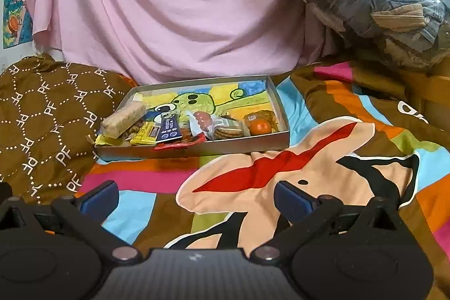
If the robot picked up the pale wrapped bar, would it need to carry it left or right to reach the small orange fruit seen at (261, 128)?
Answer:
right
What should the robot do to move the small orange fruit seen at (261, 128) to where the dark blue packet seen at (169, 130) is? Give the distances along the camera's left/right, up/down and forward/back. (in millimetres) Roughly is fine. Count left and down and forward as positive.
Answer:
(+149, +5, +44)
Does the width of the pale wrapped bar fall short of 93 mm? Answer yes or no.
Answer:
yes
To put the shallow grey tray seen at (214, 147) where the pale wrapped bar is, should it go right or left in the photo?
Answer:
left
